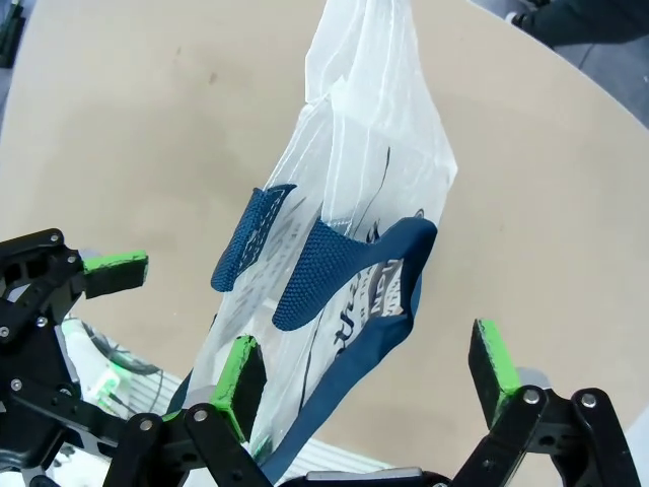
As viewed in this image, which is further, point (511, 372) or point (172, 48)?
point (172, 48)

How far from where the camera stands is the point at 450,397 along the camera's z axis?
43.7 centimetres

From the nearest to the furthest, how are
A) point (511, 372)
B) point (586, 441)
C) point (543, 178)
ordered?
1. point (586, 441)
2. point (511, 372)
3. point (543, 178)

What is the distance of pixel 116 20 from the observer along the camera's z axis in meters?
0.35

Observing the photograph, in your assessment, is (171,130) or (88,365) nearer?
(171,130)

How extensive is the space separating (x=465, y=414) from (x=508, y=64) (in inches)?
17.19

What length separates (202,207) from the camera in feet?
1.31

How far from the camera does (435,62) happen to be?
334 mm

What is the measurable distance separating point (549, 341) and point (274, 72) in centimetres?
45.9

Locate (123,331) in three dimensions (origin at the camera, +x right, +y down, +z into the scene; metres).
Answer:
(-0.290, 0.113, 0.452)

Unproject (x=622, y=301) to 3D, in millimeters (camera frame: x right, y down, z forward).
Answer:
(393, 69, 382)

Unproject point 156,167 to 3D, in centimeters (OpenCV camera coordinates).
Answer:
(-20.4, -9.7, 39.3)

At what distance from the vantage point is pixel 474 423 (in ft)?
1.46

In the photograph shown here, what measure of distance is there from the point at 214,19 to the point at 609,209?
0.51m

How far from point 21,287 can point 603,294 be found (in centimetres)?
57.3

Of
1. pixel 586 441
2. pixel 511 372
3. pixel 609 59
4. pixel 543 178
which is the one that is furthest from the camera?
pixel 609 59

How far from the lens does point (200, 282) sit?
1.390 feet

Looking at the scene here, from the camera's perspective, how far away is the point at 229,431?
83 mm

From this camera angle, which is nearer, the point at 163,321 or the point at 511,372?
the point at 511,372

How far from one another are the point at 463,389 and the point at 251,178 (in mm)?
367

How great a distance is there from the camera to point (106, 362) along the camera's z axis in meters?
0.58

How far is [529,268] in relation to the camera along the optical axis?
15.08 inches

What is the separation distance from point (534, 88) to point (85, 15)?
1.883ft
